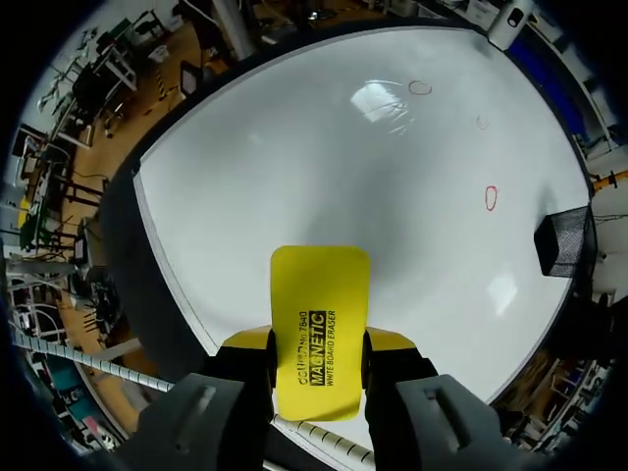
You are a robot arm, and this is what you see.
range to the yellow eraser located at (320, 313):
88 millimeters
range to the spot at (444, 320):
168 millimeters
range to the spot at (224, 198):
187 millimeters
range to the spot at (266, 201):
185 millimeters
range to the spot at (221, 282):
181 millimeters
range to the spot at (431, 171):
179 millimeters
